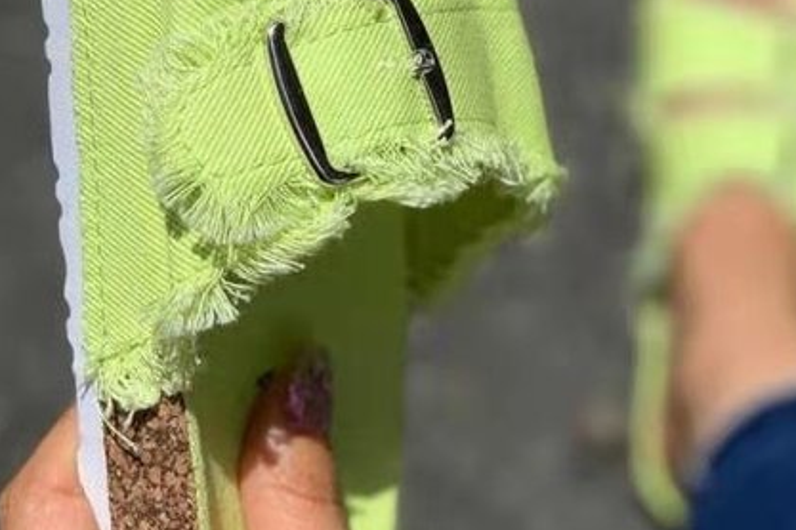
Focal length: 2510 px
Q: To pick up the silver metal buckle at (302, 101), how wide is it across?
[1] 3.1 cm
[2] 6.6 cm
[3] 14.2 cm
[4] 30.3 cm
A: [1] 3.1 cm
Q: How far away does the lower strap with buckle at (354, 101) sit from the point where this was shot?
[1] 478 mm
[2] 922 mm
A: [1] 478 mm
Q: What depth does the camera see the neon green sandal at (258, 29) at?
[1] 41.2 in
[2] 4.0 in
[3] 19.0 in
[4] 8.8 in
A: [3] 19.0 in
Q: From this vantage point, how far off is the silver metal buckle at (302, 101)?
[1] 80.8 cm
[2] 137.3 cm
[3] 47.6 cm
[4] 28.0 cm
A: [3] 47.6 cm
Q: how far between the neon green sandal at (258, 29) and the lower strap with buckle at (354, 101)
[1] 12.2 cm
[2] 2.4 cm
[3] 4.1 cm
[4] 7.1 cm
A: [2] 2.4 cm
